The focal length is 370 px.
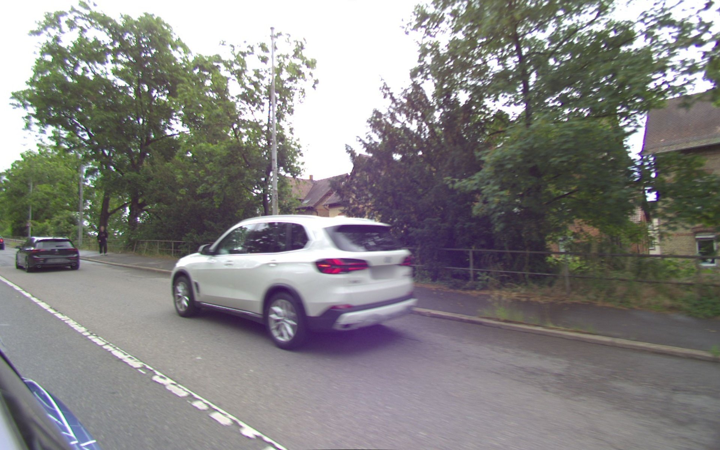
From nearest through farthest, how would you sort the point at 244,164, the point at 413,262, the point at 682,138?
the point at 413,262 → the point at 244,164 → the point at 682,138

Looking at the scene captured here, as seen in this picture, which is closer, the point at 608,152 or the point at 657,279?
the point at 608,152

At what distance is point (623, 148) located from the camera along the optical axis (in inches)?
317

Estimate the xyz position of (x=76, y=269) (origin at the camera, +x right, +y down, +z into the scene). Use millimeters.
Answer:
(-11140, 1762, 14992)

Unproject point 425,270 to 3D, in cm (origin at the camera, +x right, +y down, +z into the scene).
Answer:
(75, 48, 397)

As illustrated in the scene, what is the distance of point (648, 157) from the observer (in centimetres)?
800

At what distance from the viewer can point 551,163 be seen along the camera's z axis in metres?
7.52

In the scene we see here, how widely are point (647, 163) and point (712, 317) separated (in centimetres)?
345

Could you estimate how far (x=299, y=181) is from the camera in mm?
19787

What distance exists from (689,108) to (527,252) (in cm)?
401

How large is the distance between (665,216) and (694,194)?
84 cm

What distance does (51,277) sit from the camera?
14.8 metres

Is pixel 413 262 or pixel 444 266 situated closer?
pixel 413 262

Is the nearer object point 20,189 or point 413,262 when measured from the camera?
point 413,262

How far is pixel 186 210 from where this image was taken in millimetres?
19307

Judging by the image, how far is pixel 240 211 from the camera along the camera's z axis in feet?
68.4

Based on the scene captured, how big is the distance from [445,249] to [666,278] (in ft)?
21.7

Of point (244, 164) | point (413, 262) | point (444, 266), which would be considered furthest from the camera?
point (244, 164)

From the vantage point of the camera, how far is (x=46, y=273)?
14686 mm

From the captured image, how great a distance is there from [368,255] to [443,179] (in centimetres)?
580

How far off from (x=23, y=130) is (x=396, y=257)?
39.9m

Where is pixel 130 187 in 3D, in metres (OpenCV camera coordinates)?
(-13.80, -2.17, 23.04)

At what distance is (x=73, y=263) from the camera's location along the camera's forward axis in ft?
49.0
